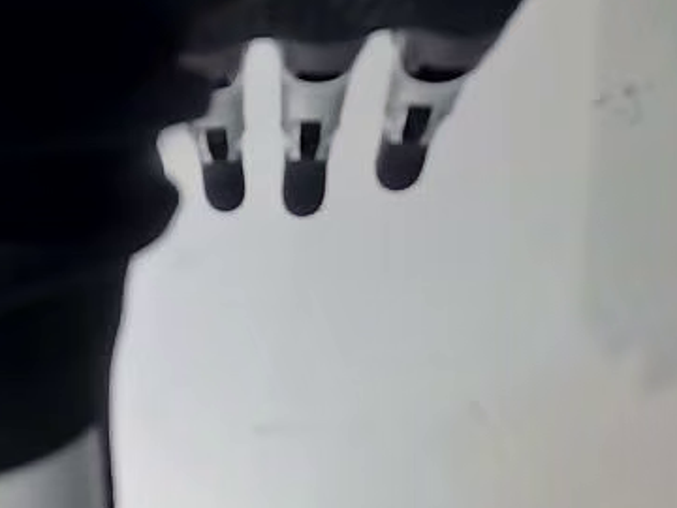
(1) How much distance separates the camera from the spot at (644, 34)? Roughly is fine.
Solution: about 57 centimetres
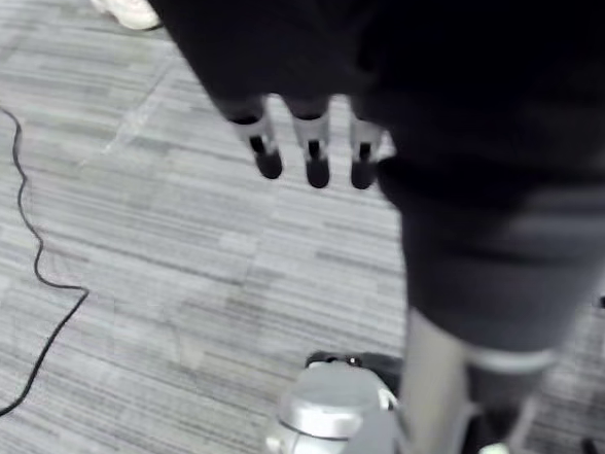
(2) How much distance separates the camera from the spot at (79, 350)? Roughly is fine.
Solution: about 66 centimetres
